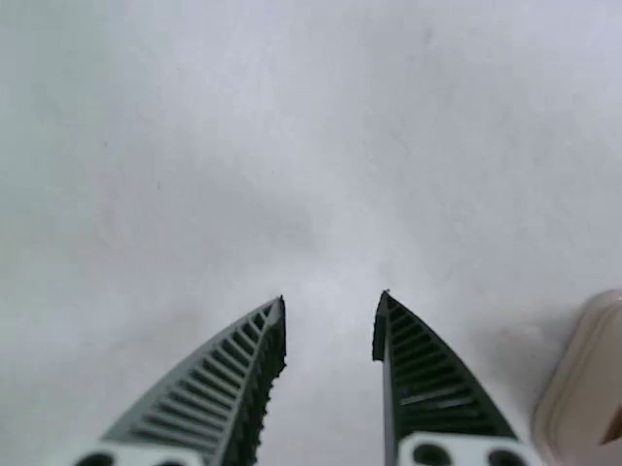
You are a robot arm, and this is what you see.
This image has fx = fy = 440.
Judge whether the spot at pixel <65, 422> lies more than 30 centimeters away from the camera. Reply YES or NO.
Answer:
NO
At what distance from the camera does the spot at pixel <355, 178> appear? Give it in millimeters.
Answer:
Approximately 157 millimeters
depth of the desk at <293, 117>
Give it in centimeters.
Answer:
Approximately 15.5 centimeters
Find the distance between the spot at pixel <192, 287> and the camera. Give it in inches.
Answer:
Approximately 6.0 inches
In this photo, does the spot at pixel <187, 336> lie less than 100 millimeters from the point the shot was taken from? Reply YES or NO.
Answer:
NO
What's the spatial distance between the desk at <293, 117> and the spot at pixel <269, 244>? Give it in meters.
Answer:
Approximately 0.045 meters
